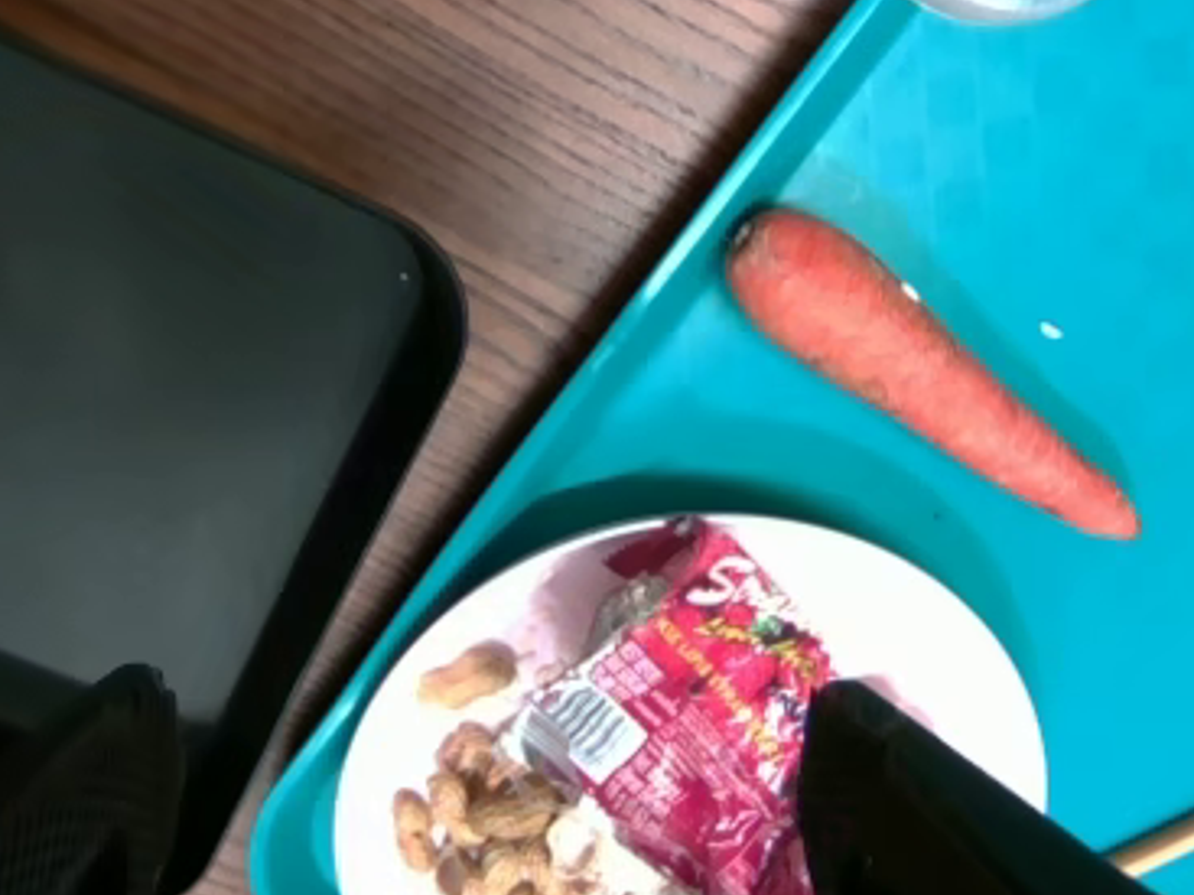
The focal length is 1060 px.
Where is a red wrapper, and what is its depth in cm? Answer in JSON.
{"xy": [668, 724], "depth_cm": 26.0}
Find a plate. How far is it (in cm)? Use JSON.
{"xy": [906, 639], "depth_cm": 26.8}
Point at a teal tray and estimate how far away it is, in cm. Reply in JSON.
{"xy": [1189, 183], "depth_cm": 25.2}
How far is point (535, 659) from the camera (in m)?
0.276
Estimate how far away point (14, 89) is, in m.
0.237
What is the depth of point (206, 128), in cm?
24.3
